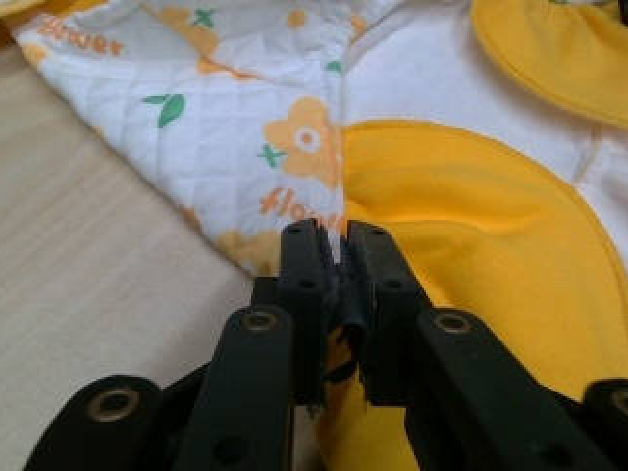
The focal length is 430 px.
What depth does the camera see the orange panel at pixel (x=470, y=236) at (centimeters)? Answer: 10.5 centimeters
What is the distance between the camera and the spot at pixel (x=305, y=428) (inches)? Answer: 3.3 inches
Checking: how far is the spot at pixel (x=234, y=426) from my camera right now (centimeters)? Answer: 4.9 centimeters
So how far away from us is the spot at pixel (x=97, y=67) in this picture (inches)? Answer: 5.4 inches
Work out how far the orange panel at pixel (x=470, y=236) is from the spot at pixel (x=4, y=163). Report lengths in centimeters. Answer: 13.5 centimeters
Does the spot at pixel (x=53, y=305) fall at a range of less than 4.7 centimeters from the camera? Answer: no
